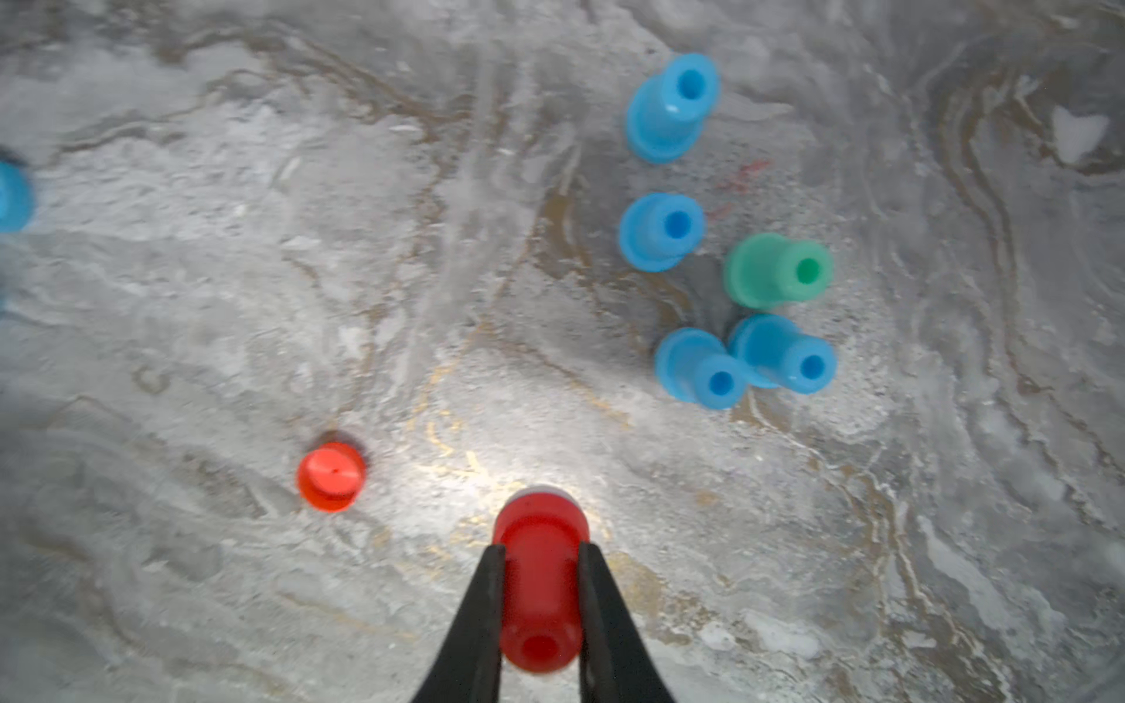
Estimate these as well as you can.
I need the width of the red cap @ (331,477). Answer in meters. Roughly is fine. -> Approximately 0.03 meters.
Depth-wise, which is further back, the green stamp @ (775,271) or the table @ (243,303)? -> The table.
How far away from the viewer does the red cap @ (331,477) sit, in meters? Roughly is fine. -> That's 0.17 meters.
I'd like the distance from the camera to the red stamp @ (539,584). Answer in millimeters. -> It's roughly 80 millimeters from the lens.
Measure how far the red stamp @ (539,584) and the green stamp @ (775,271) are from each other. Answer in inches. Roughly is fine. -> Straight line: 4 inches.
